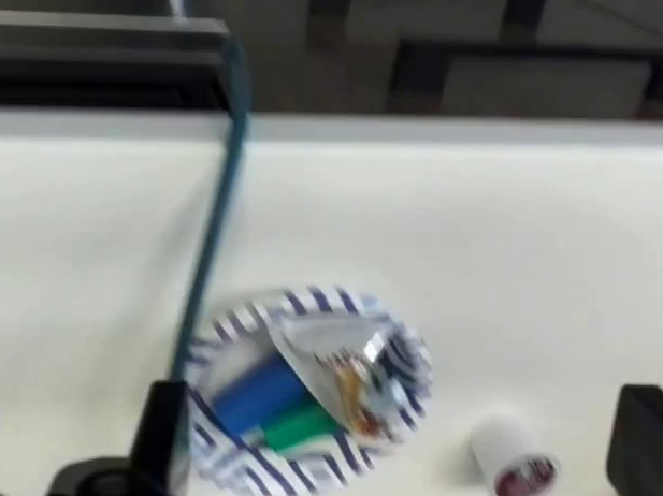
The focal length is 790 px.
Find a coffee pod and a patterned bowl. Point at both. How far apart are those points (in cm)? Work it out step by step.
Coffee pod: pixel (509, 458), depth ≈ 48.8 cm
Patterned bowl: pixel (307, 470), depth ≈ 48.0 cm
Difference in the image plane ≈ 12.6 cm
Depth difference = 48.8 - 48.0 = 0.8 cm
Straight-line distance = √(difference in the image plane² + depth difference²) = √(12.6² + 0.8²) = 12.6 cm
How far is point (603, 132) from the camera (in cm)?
42.8
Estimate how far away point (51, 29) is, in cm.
42.4
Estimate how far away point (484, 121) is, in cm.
42.3
